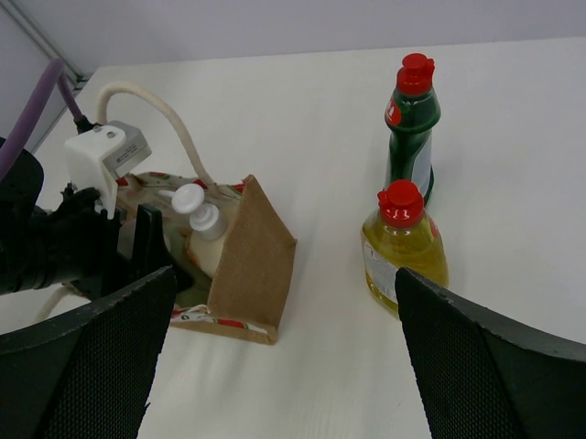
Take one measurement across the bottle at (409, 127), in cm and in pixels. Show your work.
Physical size ~ 4.0 cm
Edge pixels: (387, 125), (432, 129)
Size in pixels = sqrt((432 - 387)**2 + (129 - 125)**2) = 45 px
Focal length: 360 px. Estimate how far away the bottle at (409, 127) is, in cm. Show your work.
Distance = focal length * physical size / size in pixels = 360 * 4.0 / 45 = 32.0 cm
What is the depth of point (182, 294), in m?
0.37
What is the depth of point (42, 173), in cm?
21.6
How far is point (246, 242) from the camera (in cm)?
34.5
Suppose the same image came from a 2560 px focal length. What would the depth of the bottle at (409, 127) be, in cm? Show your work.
Distance = focal length * physical size / size in pixels = 2560 * 4.0 / 45 = 227.6 cm
